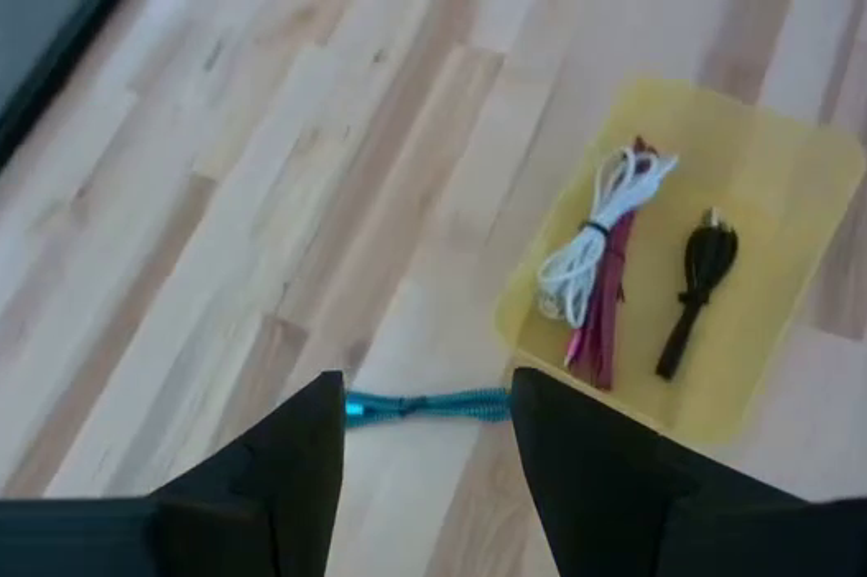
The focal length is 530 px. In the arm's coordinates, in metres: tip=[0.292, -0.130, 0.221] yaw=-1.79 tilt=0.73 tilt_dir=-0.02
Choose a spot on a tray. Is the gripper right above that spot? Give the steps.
Tray: at (800, 148)
Going straight down, the gripper lands at: (465, 467)
Error right in the image ≈ 0.197 m
Error up in the image ≈ 0.162 m
Image right, in the arm's axes = (cos(yaw), sin(yaw)) = (cos(-1.79), sin(-1.79)) = (-0.217, -0.976)
Image up, in the arm's axes = (-sin(yaw), cos(yaw)) = (0.976, -0.217)
Move = error right * image right + error up * image up = 0.197 * (-0.217, -0.976) + 0.162 * (0.976, -0.217) = (0.115, -0.227) m
Target = tip + move = (0.292, -0.130) + (0.115, -0.227) = (0.407, -0.357) m
Length of the move = sqrt(0.115^2 + (-0.227)^2) = 0.254 m
Lined up (within 0.02 m)? 0.254 >= 0.02, so no
